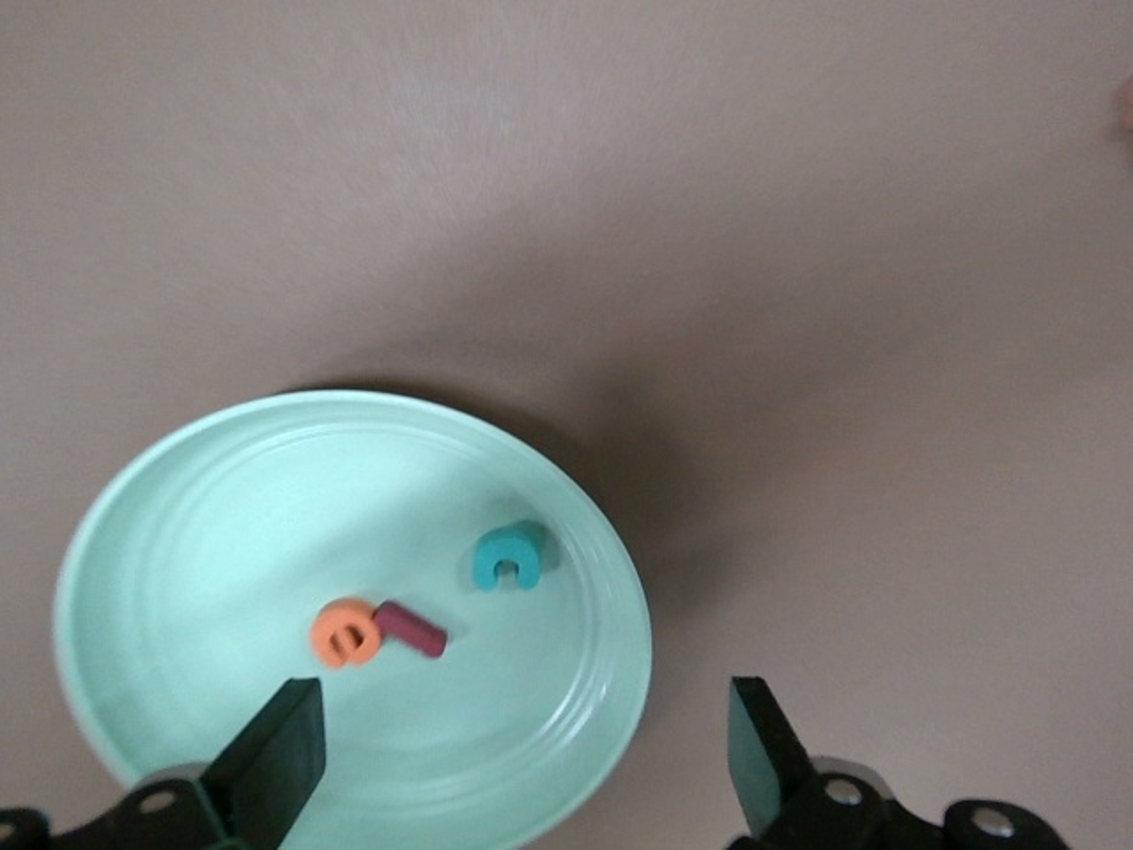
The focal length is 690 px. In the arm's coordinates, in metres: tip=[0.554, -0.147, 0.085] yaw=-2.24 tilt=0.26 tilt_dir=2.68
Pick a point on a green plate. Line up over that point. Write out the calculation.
Green plate: pixel (213, 514)
Spot straight below the gripper: (528, 536)
Gap right in the picture ≈ -0.108 m
Gap up in the picture ≈ 0.012 m
Picture right, in the arm's axes = (cos(yaw), sin(yaw)) = (cos(-2.24), sin(-2.24)) = (-0.620, -0.784)
Picture up, in the arm's axes = (-sin(yaw), cos(yaw)) = (0.784, -0.620)
Move = gap right × picture right + gap up × picture up = -0.108 × (-0.620, -0.784) + 0.012 × (0.784, -0.620) = (0.076, 0.077) m
Target = tip + move = (0.554, -0.147) + (0.076, 0.077) = (0.630, -0.070) m
Distance to move = √(0.076² + 0.077²) = 0.108 m
Lined up to begin with (within 0.02 m)? 0.108 ≥ 0.02, so no
